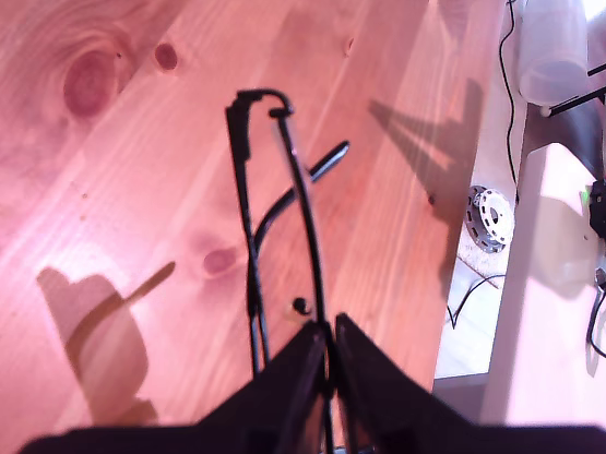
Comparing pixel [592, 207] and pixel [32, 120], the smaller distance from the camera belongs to pixel [32, 120].
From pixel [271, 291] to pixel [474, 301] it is 1362 millimeters.
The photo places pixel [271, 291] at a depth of 239 millimeters.
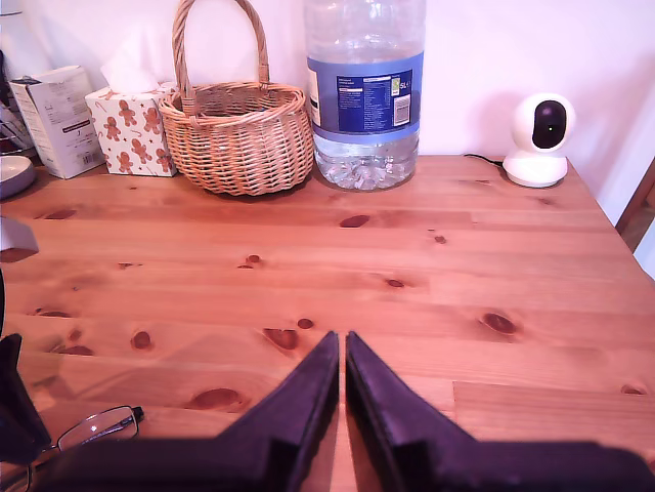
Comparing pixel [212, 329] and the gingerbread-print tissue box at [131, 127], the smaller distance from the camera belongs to pixel [212, 329].
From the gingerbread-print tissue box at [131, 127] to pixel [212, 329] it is 418 millimeters.
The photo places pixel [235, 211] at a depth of 639 millimeters.
